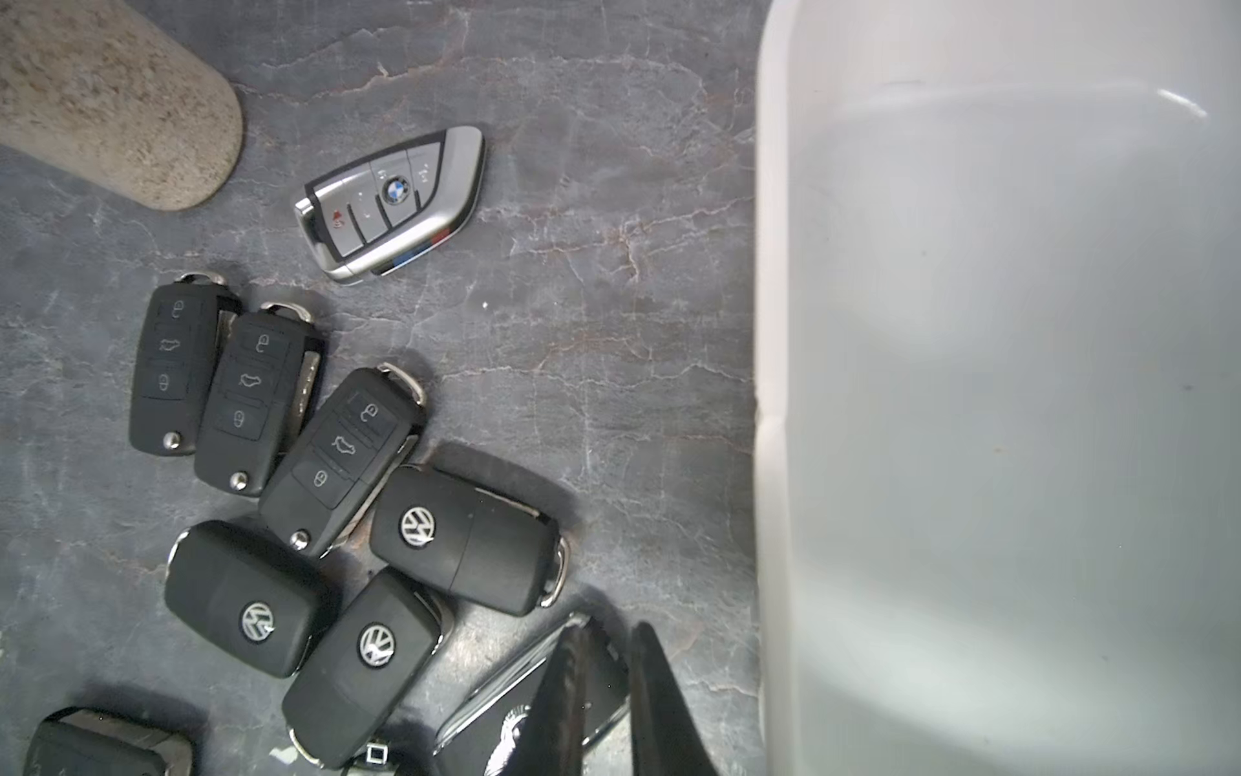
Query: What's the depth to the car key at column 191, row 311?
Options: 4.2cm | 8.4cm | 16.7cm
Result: 16.7cm
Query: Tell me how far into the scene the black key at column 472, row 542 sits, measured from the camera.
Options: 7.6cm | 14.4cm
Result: 14.4cm
